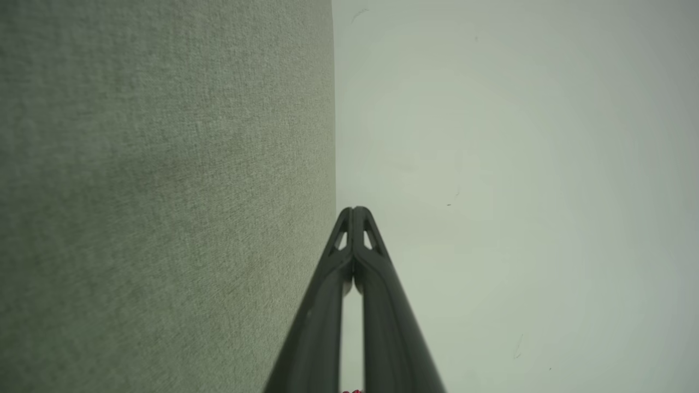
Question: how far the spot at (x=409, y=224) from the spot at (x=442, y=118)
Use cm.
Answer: About 14.7cm, straight-line.

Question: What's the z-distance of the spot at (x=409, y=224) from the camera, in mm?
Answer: Maybe 373mm.

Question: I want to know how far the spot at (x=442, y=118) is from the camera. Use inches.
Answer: Around 13.0in.

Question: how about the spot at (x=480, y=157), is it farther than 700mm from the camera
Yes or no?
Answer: no

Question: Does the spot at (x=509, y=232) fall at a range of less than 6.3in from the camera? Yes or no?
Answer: no

